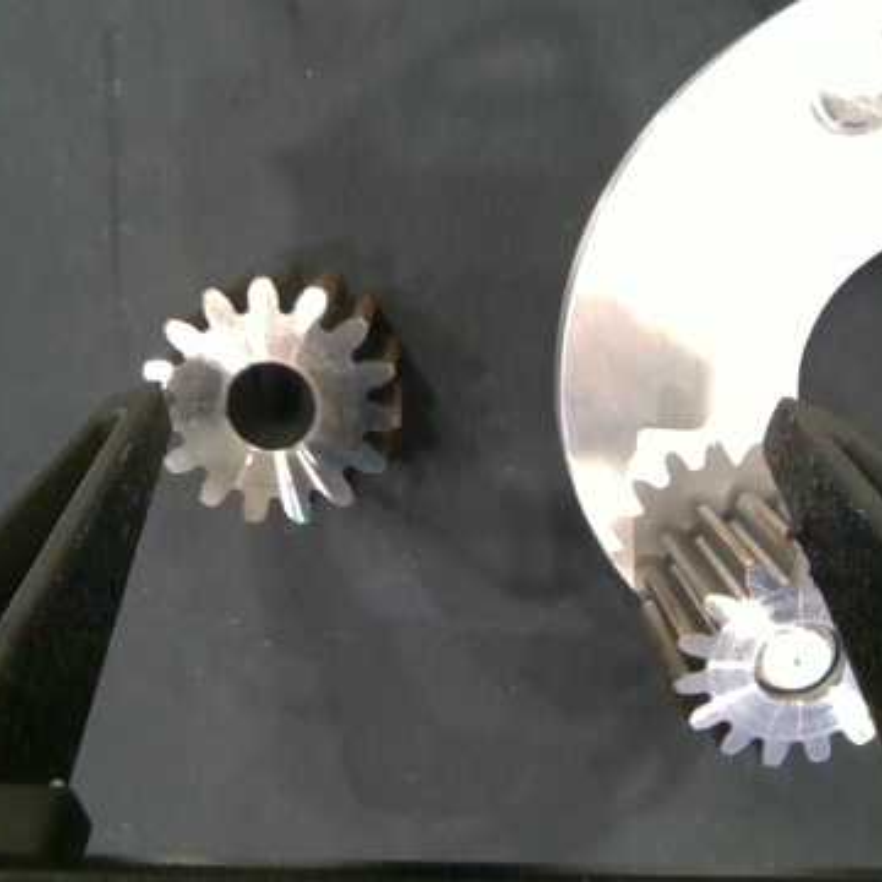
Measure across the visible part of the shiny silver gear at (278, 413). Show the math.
Real span ≈ 4.0 cm
Endpoints: (250, 284), (302, 521)
Span in the image = √((302 - 250)² + (521 - 284)²) = 243 px
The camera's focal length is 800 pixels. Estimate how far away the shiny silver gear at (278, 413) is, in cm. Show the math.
Depth = focal length · real span / span in the image = 800 · 4.0 / 243 = 13.2 cm
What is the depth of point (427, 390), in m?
0.15
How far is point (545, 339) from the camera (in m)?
0.15
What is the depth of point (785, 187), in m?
0.14
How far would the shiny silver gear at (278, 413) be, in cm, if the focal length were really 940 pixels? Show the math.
Depth = focal length · real span / span in the image = 940 · 4.0 / 243 = 15.5 cm
